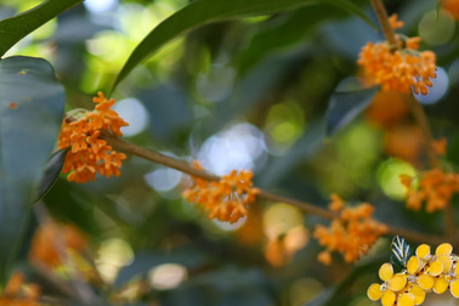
- Would a ruler show the orange osmanthus flower near (91,142) as wider than 5 cm? Answer in JSON.
- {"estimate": false}
- Compute the depth of the orange osmanthus flower near (91,142) in camera coordinates. Answer in cm. Answer in JSON.
- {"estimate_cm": 29.8}
